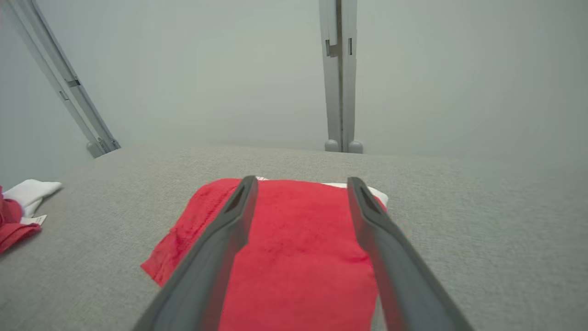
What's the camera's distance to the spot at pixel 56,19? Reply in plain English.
That's 73.0 cm.
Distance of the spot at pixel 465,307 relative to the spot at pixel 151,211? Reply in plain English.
About 33.5 cm, straight-line.
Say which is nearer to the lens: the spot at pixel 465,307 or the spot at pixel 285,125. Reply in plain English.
The spot at pixel 465,307, I think.
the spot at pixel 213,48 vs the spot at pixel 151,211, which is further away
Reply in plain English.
The spot at pixel 213,48, I'd say.
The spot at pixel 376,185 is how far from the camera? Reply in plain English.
It's about 27.7 cm away.
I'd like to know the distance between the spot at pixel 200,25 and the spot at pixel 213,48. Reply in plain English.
6.1 cm or so.
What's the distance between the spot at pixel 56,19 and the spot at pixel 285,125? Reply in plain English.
Somewhere around 88.5 cm.
